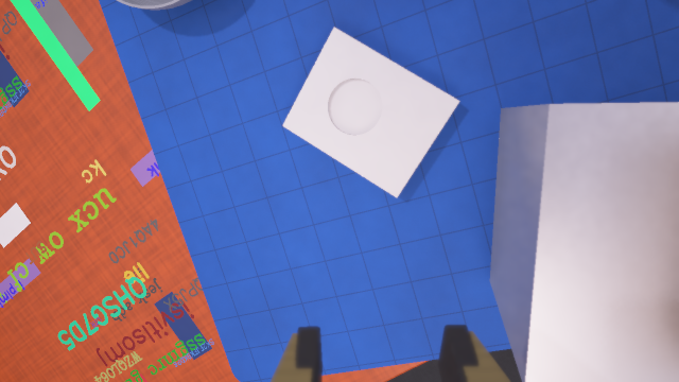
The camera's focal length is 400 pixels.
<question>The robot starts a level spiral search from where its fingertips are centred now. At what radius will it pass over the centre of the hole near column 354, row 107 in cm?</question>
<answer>7.7</answer>
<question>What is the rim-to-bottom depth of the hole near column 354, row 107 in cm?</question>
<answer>0.3</answer>
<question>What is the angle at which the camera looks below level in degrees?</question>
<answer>73</answer>
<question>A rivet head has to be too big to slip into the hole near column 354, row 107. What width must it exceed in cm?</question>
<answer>3.7</answer>
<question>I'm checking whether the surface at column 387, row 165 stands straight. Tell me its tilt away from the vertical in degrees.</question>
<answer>90</answer>
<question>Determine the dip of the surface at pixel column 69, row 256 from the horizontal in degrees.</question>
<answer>0</answer>
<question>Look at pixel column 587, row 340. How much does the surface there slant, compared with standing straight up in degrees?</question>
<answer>90</answer>
